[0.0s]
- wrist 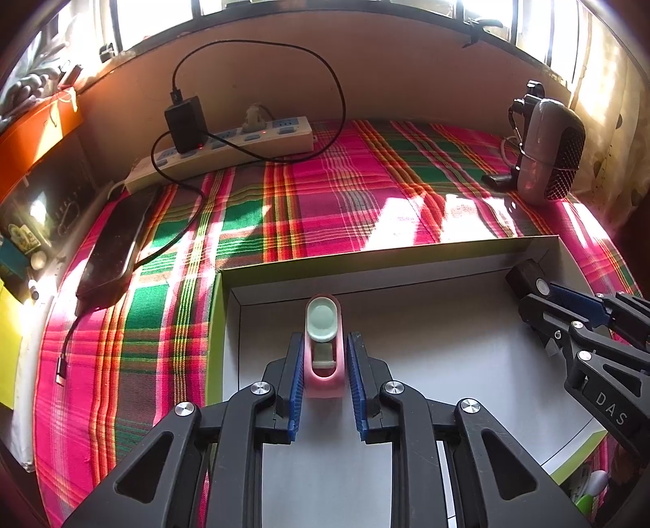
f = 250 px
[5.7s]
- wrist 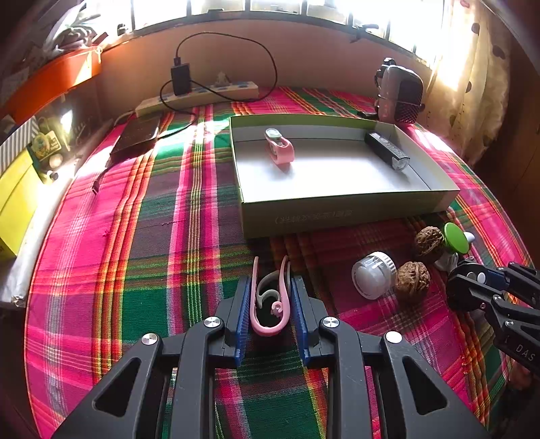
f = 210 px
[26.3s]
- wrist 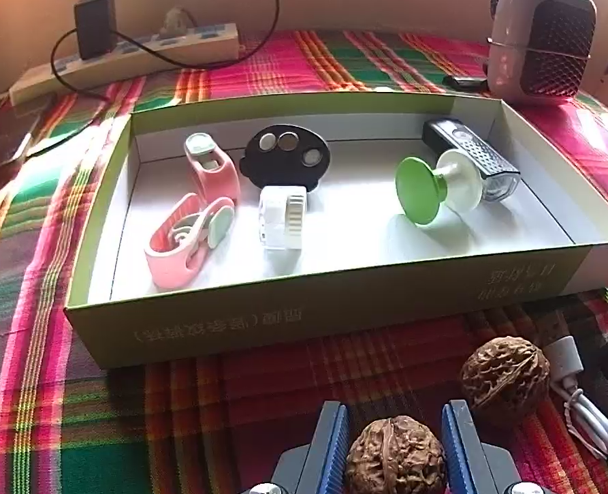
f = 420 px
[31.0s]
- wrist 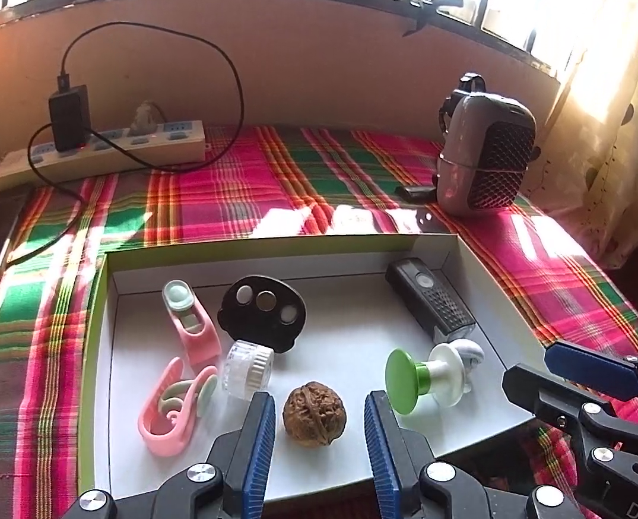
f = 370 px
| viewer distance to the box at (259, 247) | 21.8 centimetres |
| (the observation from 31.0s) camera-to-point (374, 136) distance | 53.2 centimetres |
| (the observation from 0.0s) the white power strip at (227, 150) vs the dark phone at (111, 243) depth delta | 6.9 centimetres |
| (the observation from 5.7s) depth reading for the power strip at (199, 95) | 32.8 centimetres |
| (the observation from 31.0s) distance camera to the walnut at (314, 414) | 14.5 centimetres |
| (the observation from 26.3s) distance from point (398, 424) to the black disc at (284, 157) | 15.1 centimetres |
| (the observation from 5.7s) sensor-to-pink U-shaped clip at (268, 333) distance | 10.1 centimetres |
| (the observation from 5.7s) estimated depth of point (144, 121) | 28.2 centimetres |
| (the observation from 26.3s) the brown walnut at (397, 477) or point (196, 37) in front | the brown walnut at (397, 477) |
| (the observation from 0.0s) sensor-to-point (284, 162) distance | 25.4 centimetres |
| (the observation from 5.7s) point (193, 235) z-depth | 15.2 centimetres |
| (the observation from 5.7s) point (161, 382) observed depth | 5.3 centimetres |
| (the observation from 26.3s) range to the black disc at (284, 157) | 21.6 centimetres |
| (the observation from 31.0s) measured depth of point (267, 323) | 19.2 centimetres |
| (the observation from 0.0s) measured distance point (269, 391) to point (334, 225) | 13.9 centimetres |
